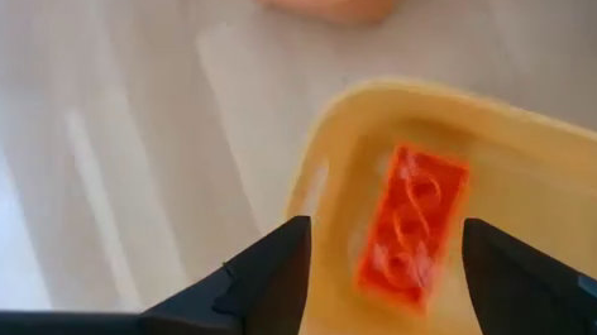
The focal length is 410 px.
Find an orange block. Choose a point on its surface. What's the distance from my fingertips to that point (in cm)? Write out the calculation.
Where the fingertips would meet: at (389, 235), depth ≈ 11.0 cm
Orange block: at (400, 262), depth ≈ 19.5 cm
Forward = object depth − fingertip depth = 19.5 − 11.0 = 8.5 cm
Right of the fingertips ≈ 1.3 cm
Down from the fingertips ≈ 2.8 cm
Distance = √(forward² + right² + down²) = √(8.5² + 1.3² + 2.8²) = 9.0 cm
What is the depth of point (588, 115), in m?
0.202
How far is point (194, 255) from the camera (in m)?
0.256
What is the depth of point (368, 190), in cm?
20.2
